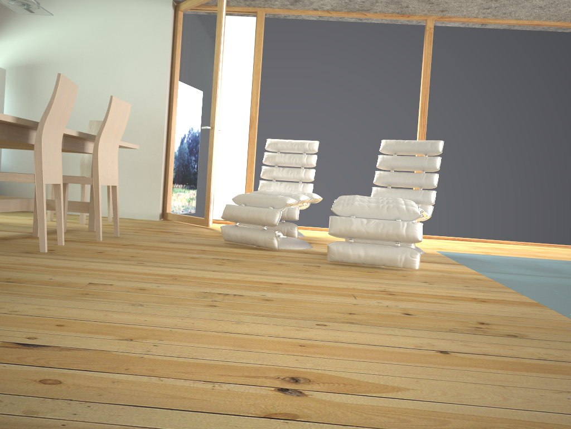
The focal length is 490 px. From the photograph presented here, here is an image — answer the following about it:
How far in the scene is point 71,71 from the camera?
5.55 m

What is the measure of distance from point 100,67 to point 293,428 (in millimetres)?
5390

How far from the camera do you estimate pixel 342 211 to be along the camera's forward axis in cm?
315

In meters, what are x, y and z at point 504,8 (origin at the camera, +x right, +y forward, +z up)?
(2.26, 5.08, 1.97)

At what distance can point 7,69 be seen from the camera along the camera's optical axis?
5.59 meters

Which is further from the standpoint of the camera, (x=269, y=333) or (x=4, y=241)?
(x=4, y=241)

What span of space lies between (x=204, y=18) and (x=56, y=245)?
3040mm

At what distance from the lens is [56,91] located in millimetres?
2788

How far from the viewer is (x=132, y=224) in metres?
4.82

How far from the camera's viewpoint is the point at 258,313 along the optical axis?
1772 mm

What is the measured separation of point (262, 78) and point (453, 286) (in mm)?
3686

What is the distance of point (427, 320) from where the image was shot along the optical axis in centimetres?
183

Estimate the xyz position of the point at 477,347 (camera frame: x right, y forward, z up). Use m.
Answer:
(0.60, 1.54, -0.46)

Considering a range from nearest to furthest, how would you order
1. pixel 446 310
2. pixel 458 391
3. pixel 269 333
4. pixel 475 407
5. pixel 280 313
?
pixel 475 407
pixel 458 391
pixel 269 333
pixel 280 313
pixel 446 310

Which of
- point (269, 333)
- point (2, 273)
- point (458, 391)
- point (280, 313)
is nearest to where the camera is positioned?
point (458, 391)

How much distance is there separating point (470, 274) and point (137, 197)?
377cm

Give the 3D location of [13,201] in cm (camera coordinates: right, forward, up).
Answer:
(-205, 373, -1)

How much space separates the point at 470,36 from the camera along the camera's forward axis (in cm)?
544

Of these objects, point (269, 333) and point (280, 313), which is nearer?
point (269, 333)

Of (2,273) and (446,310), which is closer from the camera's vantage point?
(446,310)

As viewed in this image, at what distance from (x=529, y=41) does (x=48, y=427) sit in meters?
5.89

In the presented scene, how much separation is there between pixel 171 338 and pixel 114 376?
0.31 metres

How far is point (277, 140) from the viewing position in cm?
522
